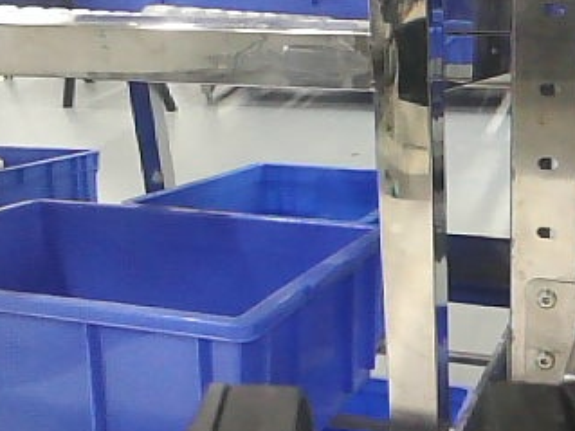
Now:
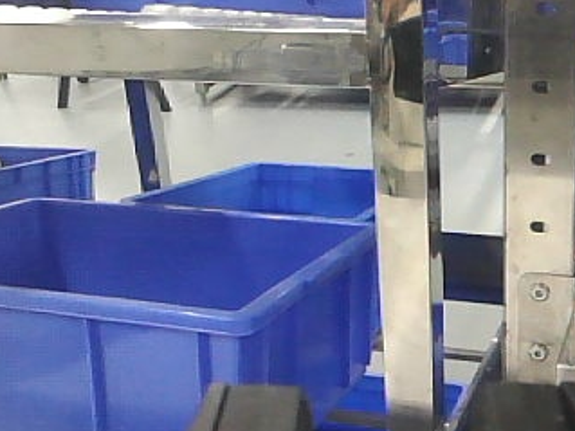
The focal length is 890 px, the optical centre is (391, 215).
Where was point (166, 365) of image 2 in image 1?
[167, 370]
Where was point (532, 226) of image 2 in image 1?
[539, 231]
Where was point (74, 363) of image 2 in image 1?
[74, 368]
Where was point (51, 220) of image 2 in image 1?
[53, 222]
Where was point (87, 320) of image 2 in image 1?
[87, 325]
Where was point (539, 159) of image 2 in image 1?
[546, 163]
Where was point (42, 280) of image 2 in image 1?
[44, 282]
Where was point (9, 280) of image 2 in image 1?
[11, 282]
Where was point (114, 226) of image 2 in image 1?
[116, 228]
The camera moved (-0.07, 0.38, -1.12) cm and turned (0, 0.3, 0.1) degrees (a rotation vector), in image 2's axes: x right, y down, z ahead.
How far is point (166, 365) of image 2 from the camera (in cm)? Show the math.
In image 1: (167, 370)
Lens distortion: small
Corrected for the turn = (167, 370) rotated by (0, -0.3, -0.1) degrees = (162, 371)
Disparity in y = 371 - 365 = 6 px, too small to triangulate
Depth ≈ 70.9 cm
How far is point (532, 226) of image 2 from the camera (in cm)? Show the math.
In image 1: (539, 231)
Lens distortion: small
Corrected for the turn = (539, 231) rotated by (0, -0.3, -0.1) degrees = (534, 231)
Disparity in y = 231 - 226 = 5 px, too small to triangulate
Depth ≈ 60.7 cm
